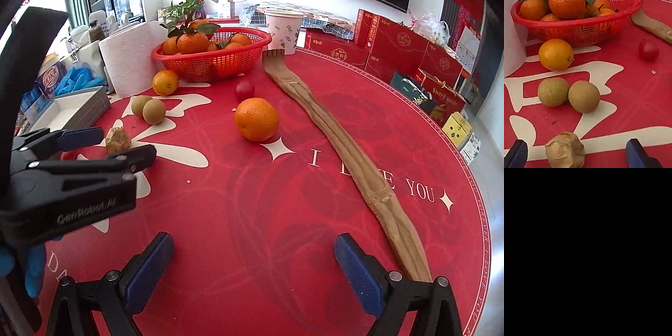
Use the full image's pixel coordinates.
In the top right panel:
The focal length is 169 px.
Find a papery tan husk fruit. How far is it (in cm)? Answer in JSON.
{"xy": [565, 156], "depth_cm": 10.0}
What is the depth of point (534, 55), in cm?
20.0
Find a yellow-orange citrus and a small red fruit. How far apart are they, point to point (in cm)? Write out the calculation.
Yellow-orange citrus: at (556, 54), depth ≈ 15.6 cm
Small red fruit: at (649, 49), depth ≈ 16.5 cm
Difference across the image ≈ 9.8 cm
Depth difference = 16.5 - 15.6 = 0.9 cm
Straight-line distance = √(difference across the image² + depth difference²) = √(9.8² + 0.9²) = 9.8 cm
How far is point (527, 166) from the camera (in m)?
0.12
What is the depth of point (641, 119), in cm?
13.5
